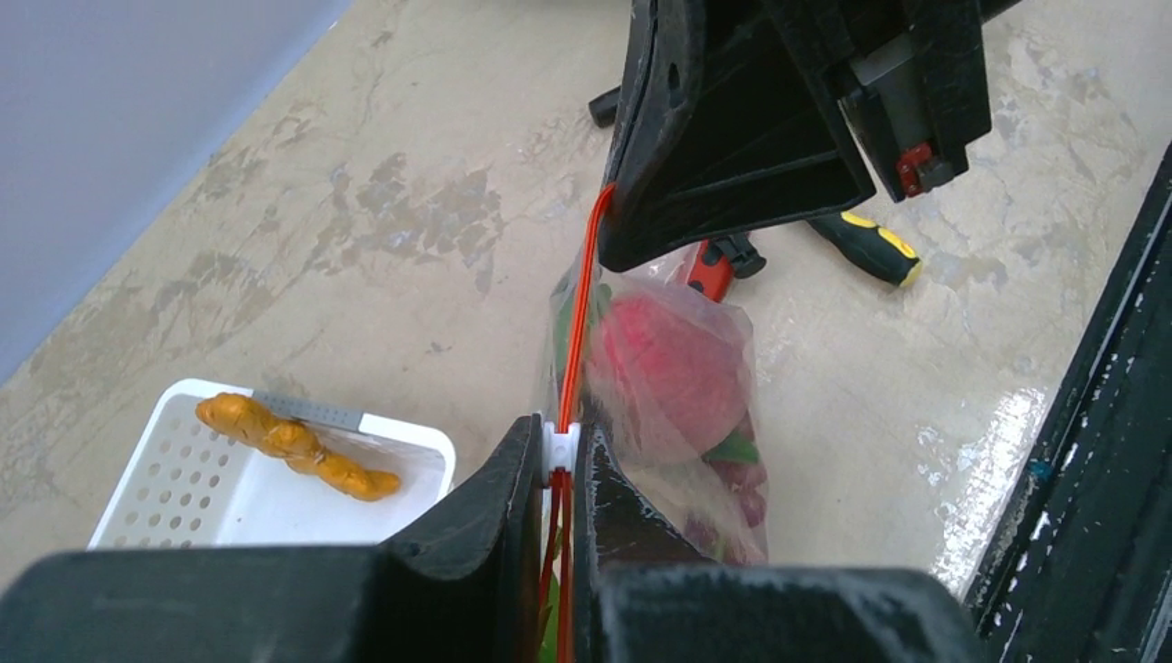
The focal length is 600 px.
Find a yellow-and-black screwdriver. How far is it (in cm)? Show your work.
Location: (872, 247)
Edge pixels: (853, 262), (878, 225)
Apparent size = sqrt((878 - 853)^2 + (262 - 225)^2) = 45 px
Actual size ≈ 2.8 cm
Distance = focal length * actual size / apparent size = 600 * 2.8 / 45 = 37.3 cm
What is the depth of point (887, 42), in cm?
11.1
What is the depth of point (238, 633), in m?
0.030
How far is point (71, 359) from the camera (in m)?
0.510
